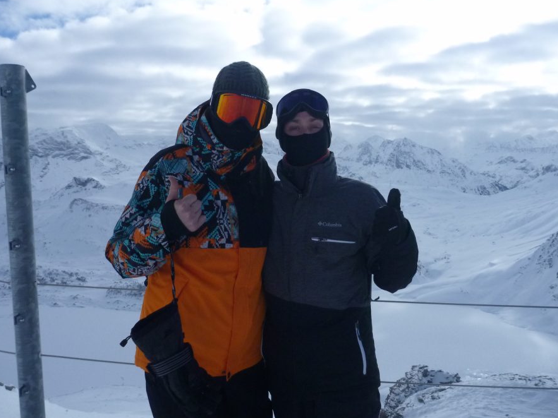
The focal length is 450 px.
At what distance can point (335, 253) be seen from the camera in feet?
7.40

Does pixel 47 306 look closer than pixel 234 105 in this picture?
No

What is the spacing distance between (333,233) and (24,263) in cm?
183

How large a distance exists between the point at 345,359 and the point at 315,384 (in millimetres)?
194

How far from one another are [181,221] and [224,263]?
323mm

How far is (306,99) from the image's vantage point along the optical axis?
2.42m

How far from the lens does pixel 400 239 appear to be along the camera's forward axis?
84.3 inches

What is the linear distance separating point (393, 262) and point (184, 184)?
42.9 inches

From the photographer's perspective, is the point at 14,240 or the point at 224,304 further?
the point at 14,240

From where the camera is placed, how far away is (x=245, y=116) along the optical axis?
88.8 inches

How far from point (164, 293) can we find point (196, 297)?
0.16 metres

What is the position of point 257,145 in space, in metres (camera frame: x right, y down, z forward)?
(-0.11, -0.34, 2.41)

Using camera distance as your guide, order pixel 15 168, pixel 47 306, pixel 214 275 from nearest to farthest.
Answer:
pixel 214 275, pixel 15 168, pixel 47 306

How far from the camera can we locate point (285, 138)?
2.45 m

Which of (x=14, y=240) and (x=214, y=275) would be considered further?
(x=14, y=240)

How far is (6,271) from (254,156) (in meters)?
77.2

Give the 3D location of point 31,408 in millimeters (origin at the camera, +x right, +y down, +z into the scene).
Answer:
(-1528, 1237, 2802)

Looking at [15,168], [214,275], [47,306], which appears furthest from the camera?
[47,306]

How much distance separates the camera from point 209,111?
2.25 meters

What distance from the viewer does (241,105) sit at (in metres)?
2.25

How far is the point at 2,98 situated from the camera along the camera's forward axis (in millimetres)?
2520

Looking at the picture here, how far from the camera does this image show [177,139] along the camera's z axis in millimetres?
2264

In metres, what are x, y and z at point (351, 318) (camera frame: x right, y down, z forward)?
(0.37, 0.55, 2.28)
